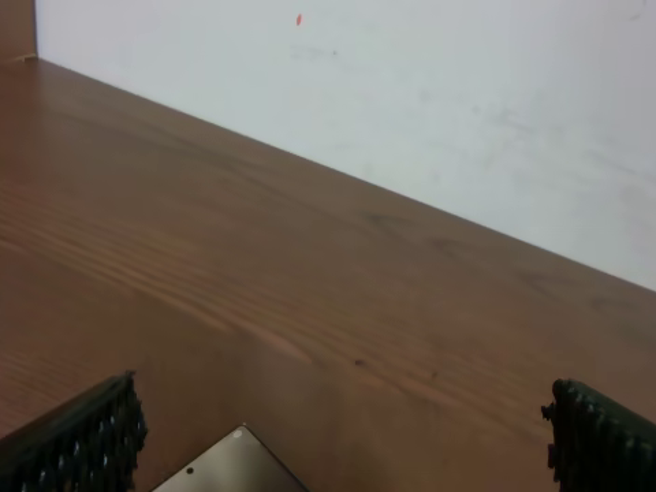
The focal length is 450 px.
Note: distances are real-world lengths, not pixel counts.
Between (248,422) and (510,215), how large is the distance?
1.536 feet

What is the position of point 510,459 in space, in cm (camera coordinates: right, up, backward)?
(12.6, -14.8, -29.6)

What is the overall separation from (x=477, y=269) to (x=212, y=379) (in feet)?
1.091

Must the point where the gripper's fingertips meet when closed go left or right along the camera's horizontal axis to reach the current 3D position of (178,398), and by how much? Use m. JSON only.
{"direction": "left", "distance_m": 0.095}

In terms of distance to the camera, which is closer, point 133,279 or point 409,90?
point 133,279

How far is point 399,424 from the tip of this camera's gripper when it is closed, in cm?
22.4

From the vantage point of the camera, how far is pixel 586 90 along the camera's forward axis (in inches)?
19.86

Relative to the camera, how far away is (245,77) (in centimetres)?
59.4

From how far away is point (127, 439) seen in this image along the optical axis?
0.096 m

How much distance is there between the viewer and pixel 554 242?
1.969ft

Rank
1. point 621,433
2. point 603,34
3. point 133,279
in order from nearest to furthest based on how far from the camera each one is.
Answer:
point 621,433
point 133,279
point 603,34

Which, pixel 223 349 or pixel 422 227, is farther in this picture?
pixel 422 227

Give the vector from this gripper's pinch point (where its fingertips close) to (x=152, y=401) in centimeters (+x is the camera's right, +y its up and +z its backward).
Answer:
(-10.7, -5.6, -16.9)

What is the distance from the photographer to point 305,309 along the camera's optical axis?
0.367 metres

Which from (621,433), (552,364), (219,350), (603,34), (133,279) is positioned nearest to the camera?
(621,433)

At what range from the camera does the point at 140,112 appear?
0.594 meters

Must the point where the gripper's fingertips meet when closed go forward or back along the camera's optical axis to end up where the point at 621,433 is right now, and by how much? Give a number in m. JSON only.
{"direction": "back", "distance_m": 0.022}

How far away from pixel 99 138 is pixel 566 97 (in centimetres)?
54.1

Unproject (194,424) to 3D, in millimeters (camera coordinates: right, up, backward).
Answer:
(-76, -103, -260)

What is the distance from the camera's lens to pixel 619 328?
0.484m

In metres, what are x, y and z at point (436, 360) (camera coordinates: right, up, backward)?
(0.090, -0.094, -0.359)

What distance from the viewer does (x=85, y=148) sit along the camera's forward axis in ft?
1.569

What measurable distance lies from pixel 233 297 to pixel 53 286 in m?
0.120

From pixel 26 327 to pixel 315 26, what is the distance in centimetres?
44.7

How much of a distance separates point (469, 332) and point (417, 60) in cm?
33.5

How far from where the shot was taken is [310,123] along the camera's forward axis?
603mm

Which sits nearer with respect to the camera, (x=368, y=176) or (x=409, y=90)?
(x=409, y=90)
